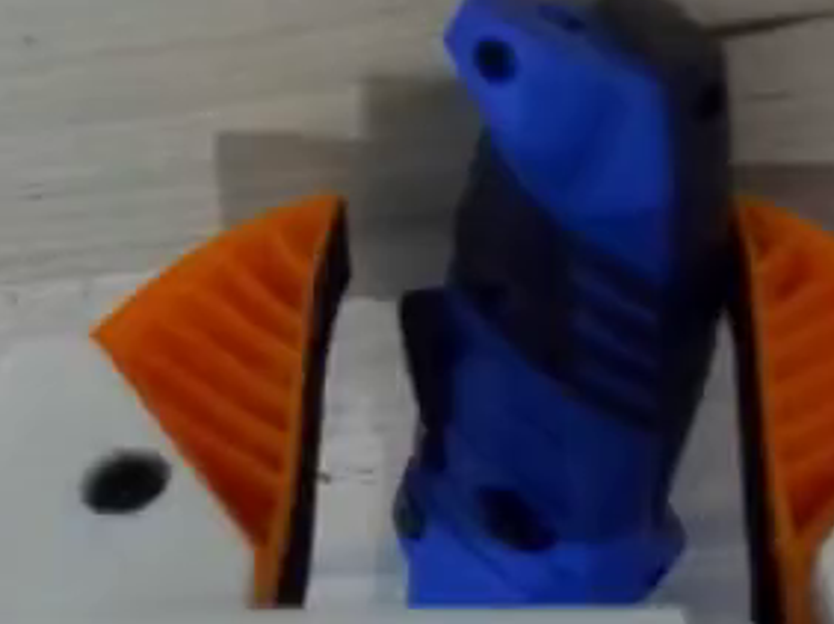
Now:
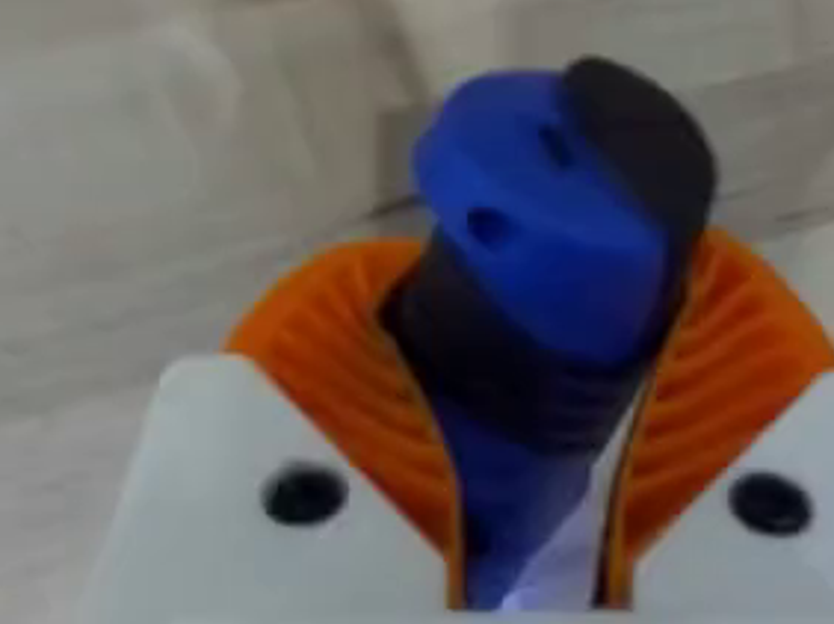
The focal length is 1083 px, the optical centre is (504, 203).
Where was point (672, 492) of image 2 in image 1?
on the gripper
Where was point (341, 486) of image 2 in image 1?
on the gripper
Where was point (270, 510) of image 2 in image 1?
on the gripper
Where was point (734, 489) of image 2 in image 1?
on the gripper
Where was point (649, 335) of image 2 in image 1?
on the gripper
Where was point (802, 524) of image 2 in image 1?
on the gripper
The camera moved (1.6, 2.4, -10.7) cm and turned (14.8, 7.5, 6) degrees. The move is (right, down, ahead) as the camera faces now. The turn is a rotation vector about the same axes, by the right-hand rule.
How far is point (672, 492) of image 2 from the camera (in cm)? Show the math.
In image 1: it moves with the camera, so can't triangulate
Depth: about 12.7 cm
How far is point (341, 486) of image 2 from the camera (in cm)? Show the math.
In image 1: it moves with the camera, so can't triangulate
Depth: about 12.4 cm
